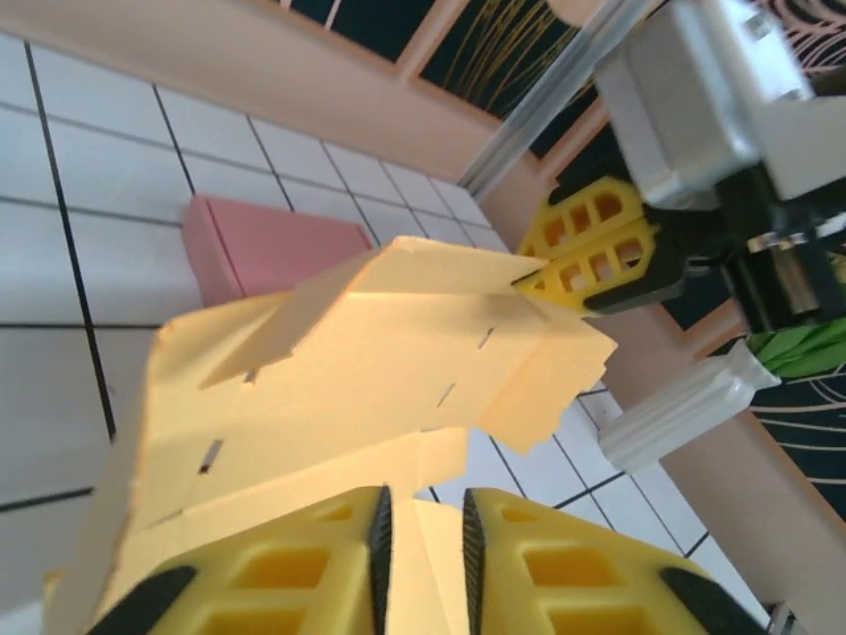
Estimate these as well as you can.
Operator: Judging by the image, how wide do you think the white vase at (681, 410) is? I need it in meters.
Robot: Approximately 0.057 meters
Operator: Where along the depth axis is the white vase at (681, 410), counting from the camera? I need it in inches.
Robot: Approximately 20.8 inches
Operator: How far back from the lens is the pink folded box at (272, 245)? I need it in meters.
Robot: Approximately 0.386 meters
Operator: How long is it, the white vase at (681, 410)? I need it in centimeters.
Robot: Approximately 18.2 centimeters
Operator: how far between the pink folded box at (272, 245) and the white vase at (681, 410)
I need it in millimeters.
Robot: Approximately 427 millimeters
